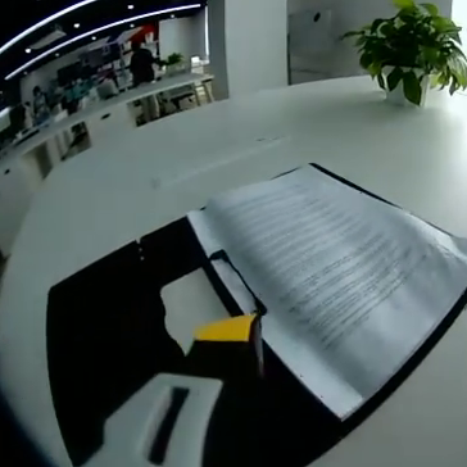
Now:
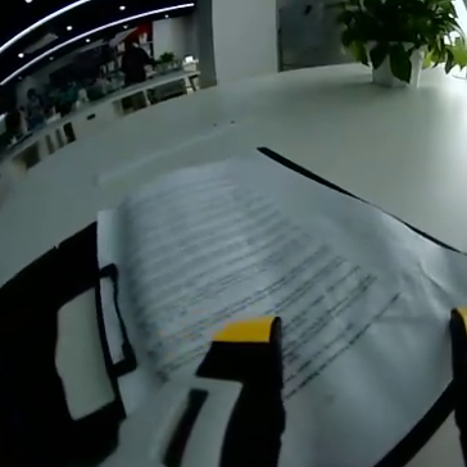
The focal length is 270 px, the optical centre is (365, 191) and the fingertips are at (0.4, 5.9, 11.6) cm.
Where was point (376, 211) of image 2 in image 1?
[407, 213]
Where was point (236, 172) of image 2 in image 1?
[302, 184]
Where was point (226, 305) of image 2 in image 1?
[326, 267]
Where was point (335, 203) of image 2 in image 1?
[380, 208]
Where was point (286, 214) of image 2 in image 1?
[349, 214]
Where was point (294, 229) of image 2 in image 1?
[357, 222]
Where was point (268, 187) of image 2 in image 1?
[330, 196]
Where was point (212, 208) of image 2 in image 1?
[294, 210]
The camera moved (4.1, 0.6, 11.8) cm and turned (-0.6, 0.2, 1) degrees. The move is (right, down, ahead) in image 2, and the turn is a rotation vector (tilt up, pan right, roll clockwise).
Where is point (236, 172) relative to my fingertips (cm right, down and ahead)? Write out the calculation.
Match in image 1: (302, 184)
Lens distortion: too large to triangulate
Depth ≈ 25.6 cm
Right of the camera ≈ -13.2 cm
Down from the camera ≈ -2.0 cm
Offset = (right, down, depth) - fingertips = (-13.2, -2.0, 25.6) - (0.4, 5.9, 11.6) = (-13.6, -7.9, 14.0) cm
Would closing now pinch that exact spot? no
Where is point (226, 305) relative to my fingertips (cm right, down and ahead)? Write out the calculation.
Match in image 1: (326, 267)
Lens distortion: too large to triangulate
Depth ≈ 12.4 cm
Right of the camera ≈ -7.6 cm
Down from the camera ≈ 6.2 cm
Offset = (right, down, depth) - fingertips = (-7.6, 6.2, 12.4) - (0.4, 5.9, 11.6) = (-8.0, 0.3, 0.8) cm
Would closing now pinch that exact spot? no
